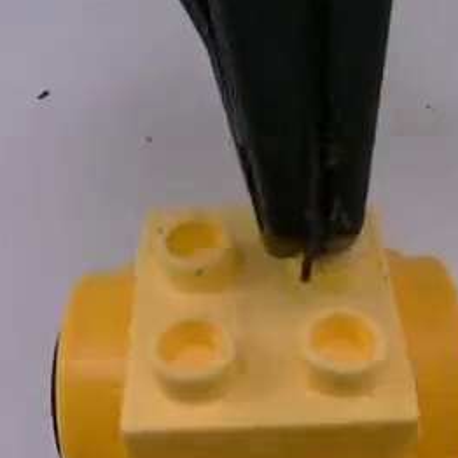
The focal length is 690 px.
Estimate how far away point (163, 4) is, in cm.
21.7
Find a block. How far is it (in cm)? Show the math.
Location: (271, 399)
Edges: (127, 363), (406, 351)
Span in the image = √((406 − 127)² + (363 − 351)²) = 279 px
Actual span ≈ 3.2 cm
Distance = focal length × actual span / span in the image = 690 × 3.2 / 279 = 7.9 cm
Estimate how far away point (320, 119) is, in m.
0.07
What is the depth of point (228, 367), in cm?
7.6
